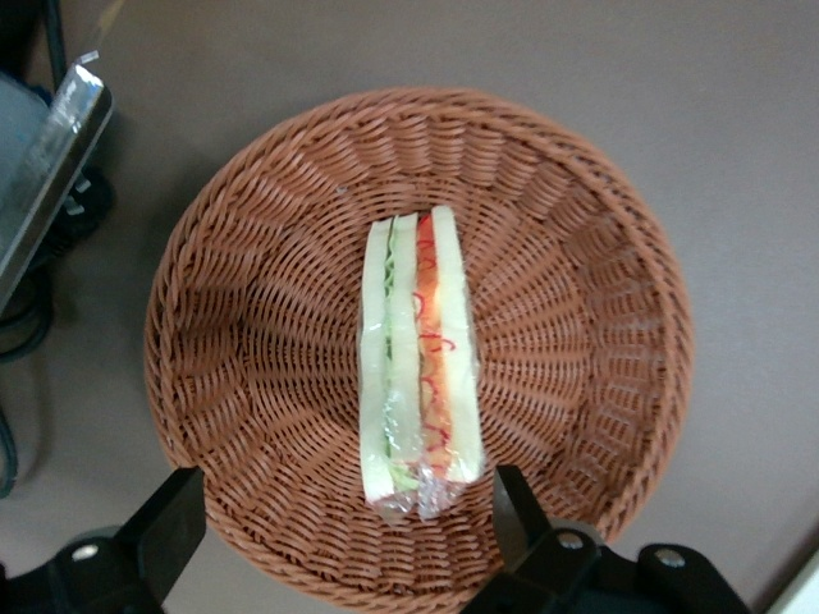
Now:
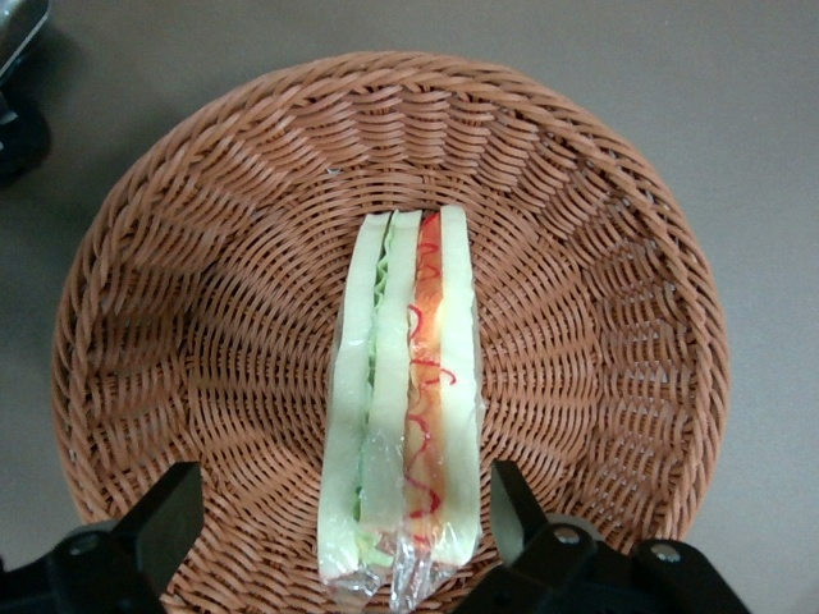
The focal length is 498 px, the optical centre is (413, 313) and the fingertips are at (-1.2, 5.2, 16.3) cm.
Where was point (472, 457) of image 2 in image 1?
[472, 404]
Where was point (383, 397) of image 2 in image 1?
[399, 366]
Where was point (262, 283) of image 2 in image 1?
[296, 289]
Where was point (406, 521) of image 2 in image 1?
[424, 453]
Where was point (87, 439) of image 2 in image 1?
[179, 428]
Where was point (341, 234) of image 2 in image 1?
[354, 241]
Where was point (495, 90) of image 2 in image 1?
[462, 109]
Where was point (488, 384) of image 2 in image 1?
[492, 349]
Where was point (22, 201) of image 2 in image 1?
[100, 248]
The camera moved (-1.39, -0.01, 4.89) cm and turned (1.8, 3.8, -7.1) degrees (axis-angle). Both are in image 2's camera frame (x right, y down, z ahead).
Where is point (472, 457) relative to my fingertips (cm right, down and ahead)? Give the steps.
Match in image 1: (472, 404)
Lens distortion: small
Corrected for the turn = (472, 404) rotated by (-1.8, -3.8, 7.1) degrees = (426, 424)
Parallax in x = 426 - 472 = -46 px
Pixels from centre = 426 - 413 = 13 px
Depth = (focal length * move right - pixels from centre * move ahead) / parallax = (498 * (-1.39) - 13 * 4.89) / (-46) = (-692.22 - 63.57) / (-46) = -755.79 / (-46) = 16.4 cm
Right of the camera = (x - centre x) * depth / focal length = (472 - 413) * 16.4 / 498 = 1.9 cm
Down from the camera = (y - centre y) * depth / focal length = (457 - 313) * 16.4 / 498 = 4.7 cm
Offset = (right, down, depth) - fingertips = (1.9, 4.7, 16.4) - (-1.2, 5.2, 16.3) = (3.1, -0.5, 0.1) cm
Would closing now pinch that exact spot? maybe
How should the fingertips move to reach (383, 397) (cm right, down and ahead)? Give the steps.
Match in image 1: (399, 366)
Lens distortion: small
Corrected for the turn = (399, 366) rotated by (-1.8, -3.8, 7.1) degrees = (358, 378)
Parallax in x = 358 - 383 = -25 px
Pixels from centre = 358 - 413 = -55 px
Depth = (focal length * move right - pixels from centre * move ahead) / parallax = (498 * (-1.39) - (-55) * 4.89) / (-25) = (-692.22 - (-268.95)) / (-25) = -423.27 / (-25) = 16.9 cm
Right of the camera = (x - centre x) * depth / focal length = (383 - 413) * 16.9 / 498 = -1.0 cm
Down from the camera = (y - centre y) * depth / focal length = (397 - 313) * 16.9 / 498 = 2.9 cm
Offset = (right, down, depth) - fingertips = (-1.0, 2.9, 16.9) - (-1.2, 5.2, 16.3) = (0.2, -2.3, 0.6) cm
Would closing now pinch that exact spot? no
